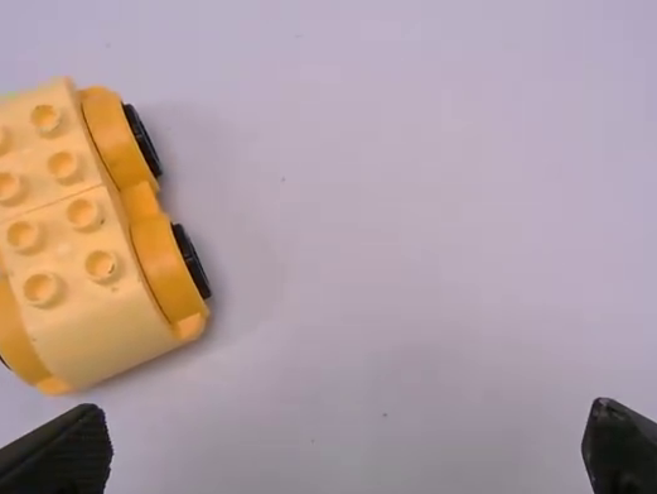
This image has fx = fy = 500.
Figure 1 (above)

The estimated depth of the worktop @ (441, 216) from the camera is 19.3 centimeters.
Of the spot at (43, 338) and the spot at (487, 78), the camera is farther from the spot at (487, 78).
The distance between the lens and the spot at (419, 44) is 21.5 centimeters.
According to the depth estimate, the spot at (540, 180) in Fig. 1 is 20.1 centimeters from the camera.
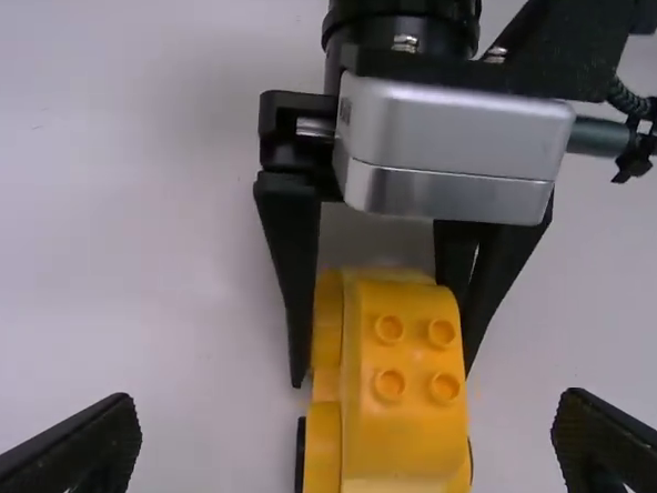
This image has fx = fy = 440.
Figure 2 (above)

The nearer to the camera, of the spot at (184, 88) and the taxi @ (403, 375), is the taxi @ (403, 375).
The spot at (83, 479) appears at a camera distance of 7.8 centimeters.
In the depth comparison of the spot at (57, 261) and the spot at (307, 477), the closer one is the spot at (307, 477).
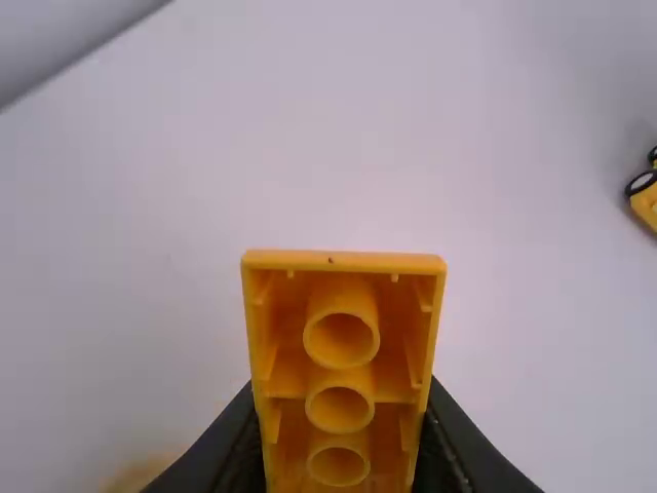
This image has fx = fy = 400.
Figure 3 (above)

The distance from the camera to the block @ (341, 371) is 7.3 centimeters.
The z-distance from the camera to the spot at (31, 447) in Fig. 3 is 20.2 centimeters.
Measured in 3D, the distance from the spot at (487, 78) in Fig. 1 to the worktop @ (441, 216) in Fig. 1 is 6.9 centimeters.
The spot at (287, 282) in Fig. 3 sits 7.1 centimeters from the camera.
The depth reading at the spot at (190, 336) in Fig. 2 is 18.8 centimeters.
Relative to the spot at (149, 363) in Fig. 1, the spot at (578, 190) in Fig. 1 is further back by 3.3 centimeters.
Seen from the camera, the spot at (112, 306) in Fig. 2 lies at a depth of 19.2 centimeters.
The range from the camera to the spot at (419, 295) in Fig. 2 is 14.6 centimeters.
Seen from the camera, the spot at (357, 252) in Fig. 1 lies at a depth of 18.6 centimeters.
